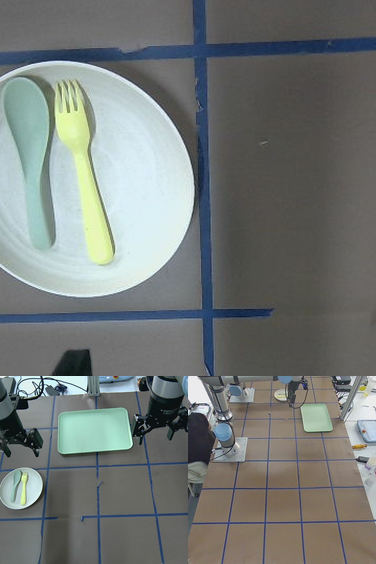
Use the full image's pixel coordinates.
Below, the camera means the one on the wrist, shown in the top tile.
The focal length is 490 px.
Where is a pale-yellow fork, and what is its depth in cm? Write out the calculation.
Position in the image: (85, 199)
Opposite edges: (66, 81), (99, 264)
Size in pixels = √((99 - 66)² + (264 - 81)²) = 186 px
Real size ≈ 15.7 cm
Depth = focal length · real size / size in pixels = 490 · 15.7 / 186 = 41.4 cm
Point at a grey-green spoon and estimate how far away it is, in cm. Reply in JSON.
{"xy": [33, 163], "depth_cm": 40.3}
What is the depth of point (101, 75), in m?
0.380
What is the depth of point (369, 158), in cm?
41.3
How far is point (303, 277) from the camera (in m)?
0.458
